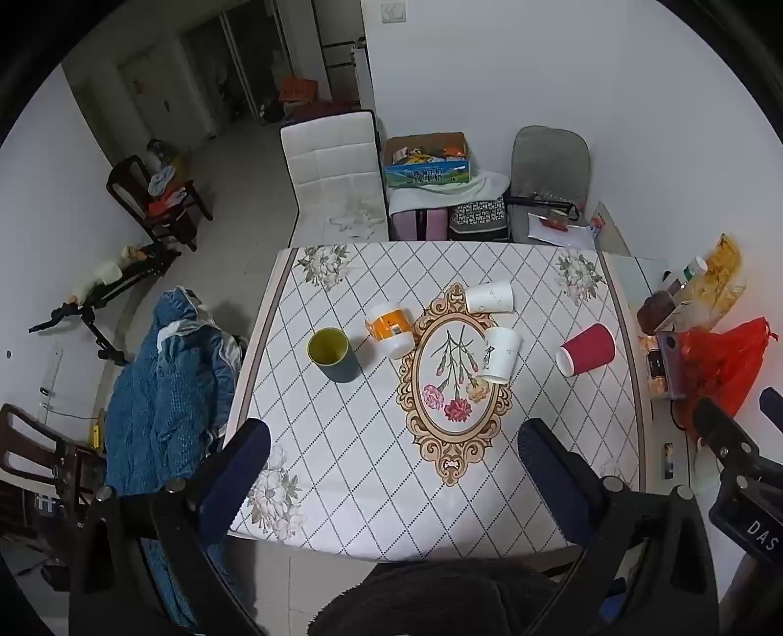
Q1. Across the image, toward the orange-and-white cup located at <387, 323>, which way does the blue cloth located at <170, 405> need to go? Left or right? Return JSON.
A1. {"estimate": "right"}

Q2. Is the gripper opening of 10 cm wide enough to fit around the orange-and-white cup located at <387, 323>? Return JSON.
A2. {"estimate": true}

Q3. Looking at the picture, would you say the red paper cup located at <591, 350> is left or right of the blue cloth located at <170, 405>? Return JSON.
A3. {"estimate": "right"}

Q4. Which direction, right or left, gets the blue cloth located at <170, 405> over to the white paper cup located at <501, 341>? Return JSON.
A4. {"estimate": "right"}

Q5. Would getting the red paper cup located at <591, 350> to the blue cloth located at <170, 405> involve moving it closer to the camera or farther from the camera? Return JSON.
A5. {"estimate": "farther"}

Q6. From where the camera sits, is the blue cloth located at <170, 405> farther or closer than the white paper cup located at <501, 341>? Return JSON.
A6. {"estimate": "farther"}

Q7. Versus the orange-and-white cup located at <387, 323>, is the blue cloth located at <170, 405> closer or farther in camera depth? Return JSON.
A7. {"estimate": "farther"}

